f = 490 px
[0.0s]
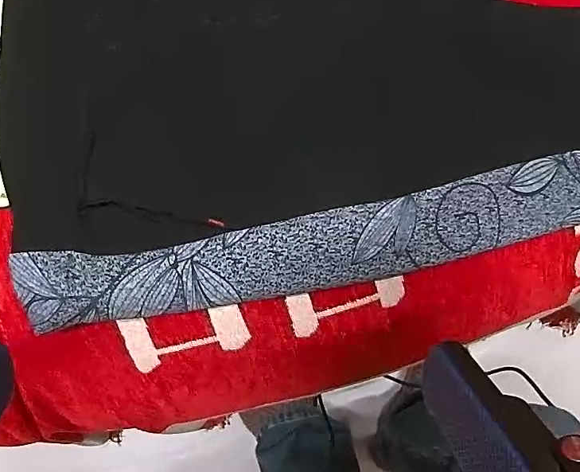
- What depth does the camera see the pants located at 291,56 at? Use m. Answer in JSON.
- {"answer_m": 0.322}
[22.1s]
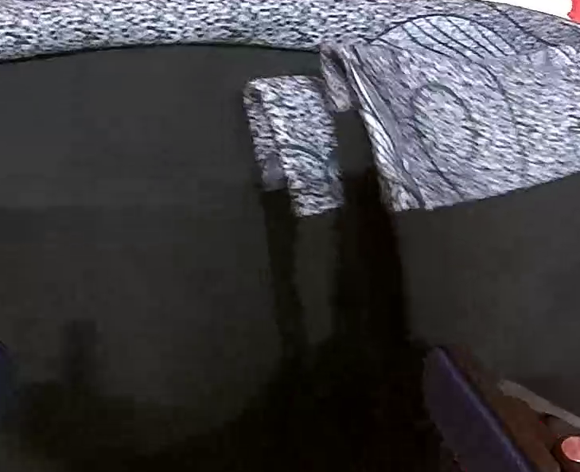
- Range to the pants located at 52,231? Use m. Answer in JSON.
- {"answer_m": 0.145}
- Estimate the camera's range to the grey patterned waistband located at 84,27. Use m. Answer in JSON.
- {"answer_m": 0.155}
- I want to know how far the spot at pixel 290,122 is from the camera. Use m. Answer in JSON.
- {"answer_m": 0.158}
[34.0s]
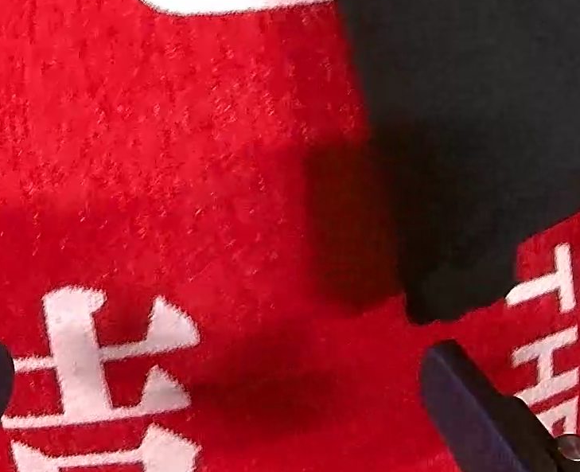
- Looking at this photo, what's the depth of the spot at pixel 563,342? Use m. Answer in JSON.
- {"answer_m": 0.208}
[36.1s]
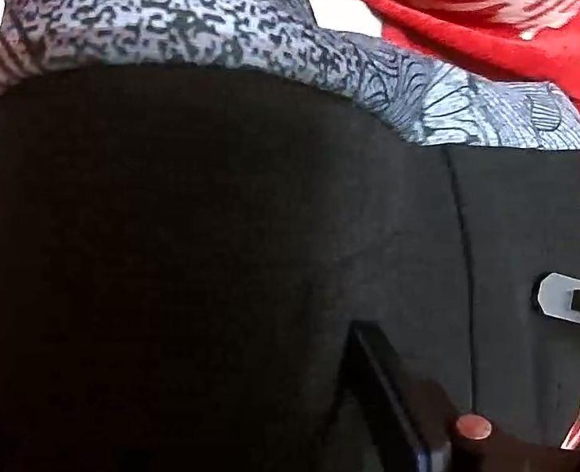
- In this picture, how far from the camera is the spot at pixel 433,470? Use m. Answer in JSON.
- {"answer_m": 0.078}
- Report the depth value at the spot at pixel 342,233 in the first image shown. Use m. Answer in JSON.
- {"answer_m": 0.315}
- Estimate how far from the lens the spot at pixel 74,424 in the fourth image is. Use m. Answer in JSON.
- {"answer_m": 0.078}
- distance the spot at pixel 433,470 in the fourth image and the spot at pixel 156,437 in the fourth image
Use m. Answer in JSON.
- {"answer_m": 0.051}
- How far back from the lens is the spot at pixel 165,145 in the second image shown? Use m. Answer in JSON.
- {"answer_m": 0.158}
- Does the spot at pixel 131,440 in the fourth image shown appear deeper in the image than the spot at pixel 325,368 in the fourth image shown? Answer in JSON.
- {"answer": false}
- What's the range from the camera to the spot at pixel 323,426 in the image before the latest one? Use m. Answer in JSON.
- {"answer_m": 0.195}
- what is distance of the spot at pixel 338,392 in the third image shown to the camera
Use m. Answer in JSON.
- {"answer_m": 0.195}
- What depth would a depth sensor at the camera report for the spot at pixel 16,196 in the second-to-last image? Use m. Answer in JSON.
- {"answer_m": 0.179}
